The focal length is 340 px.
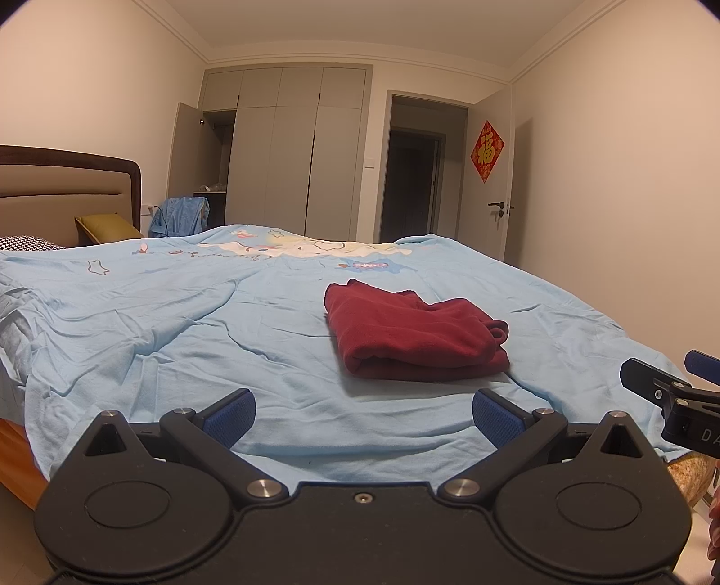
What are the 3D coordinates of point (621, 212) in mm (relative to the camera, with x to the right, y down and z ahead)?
(1496, -593, 1509)

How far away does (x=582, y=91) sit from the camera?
5.444 feet

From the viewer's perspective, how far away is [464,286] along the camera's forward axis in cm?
88.1

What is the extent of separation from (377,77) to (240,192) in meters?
1.891

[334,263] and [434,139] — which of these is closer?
[334,263]

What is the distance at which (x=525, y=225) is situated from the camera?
2.672m

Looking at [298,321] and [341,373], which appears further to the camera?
[298,321]

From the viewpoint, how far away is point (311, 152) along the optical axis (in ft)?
10.147

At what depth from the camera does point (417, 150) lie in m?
4.602

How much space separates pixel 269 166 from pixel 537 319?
10.575 ft

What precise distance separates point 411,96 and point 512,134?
50.49 inches

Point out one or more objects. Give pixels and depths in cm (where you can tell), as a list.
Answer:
- dark red garment (416, 331)
- light blue bed cover (180, 324): 40.1 cm

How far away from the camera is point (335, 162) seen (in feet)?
10.238

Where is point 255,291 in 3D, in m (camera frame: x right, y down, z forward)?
(-0.239, -0.044, 0.679)

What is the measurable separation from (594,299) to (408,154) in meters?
3.715

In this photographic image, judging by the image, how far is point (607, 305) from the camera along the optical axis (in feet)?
5.505

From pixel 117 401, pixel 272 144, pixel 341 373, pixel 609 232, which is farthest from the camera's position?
pixel 272 144

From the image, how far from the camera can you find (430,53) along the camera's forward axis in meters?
2.775
